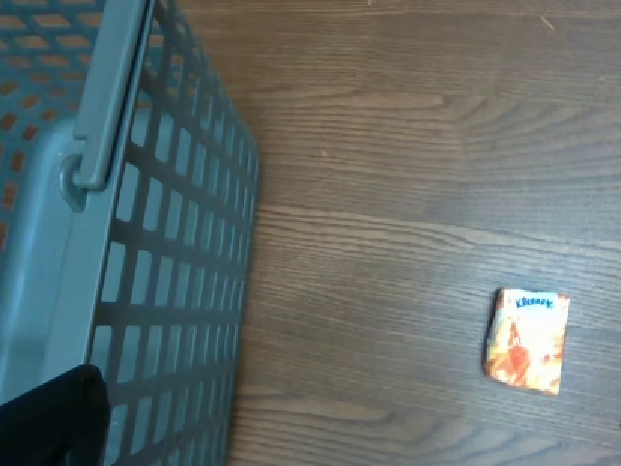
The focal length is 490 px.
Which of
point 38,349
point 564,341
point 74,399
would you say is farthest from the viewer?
point 38,349

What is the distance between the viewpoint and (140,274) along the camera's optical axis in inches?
10.35

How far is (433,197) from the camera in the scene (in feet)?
1.410

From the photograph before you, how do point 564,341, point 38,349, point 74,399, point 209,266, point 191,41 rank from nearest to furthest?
point 74,399 < point 191,41 < point 209,266 < point 564,341 < point 38,349

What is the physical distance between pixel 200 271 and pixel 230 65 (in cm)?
26.1

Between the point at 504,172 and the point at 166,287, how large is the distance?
11.71 inches

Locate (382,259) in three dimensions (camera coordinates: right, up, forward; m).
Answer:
(0.065, -0.023, 0.431)

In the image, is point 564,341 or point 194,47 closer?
point 194,47

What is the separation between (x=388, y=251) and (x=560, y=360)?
0.536 ft

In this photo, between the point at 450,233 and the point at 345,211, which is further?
the point at 345,211

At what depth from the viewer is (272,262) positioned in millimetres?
456

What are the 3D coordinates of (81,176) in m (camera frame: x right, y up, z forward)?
(-0.084, 0.021, 0.190)

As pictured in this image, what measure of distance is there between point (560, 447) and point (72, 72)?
51.4 cm

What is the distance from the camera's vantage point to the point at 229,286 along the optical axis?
39.8 cm

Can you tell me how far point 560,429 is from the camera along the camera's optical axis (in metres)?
0.371

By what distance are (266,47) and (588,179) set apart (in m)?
0.335

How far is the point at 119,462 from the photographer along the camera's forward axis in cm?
25.3

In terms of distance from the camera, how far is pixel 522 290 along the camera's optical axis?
15.51 inches

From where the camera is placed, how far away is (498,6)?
449 mm

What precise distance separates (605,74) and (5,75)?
1.746ft

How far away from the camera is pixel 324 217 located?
45.2cm

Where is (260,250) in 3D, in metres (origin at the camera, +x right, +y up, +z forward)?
(-0.045, -0.016, 0.461)

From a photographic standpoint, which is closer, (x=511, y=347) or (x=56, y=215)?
(x=511, y=347)
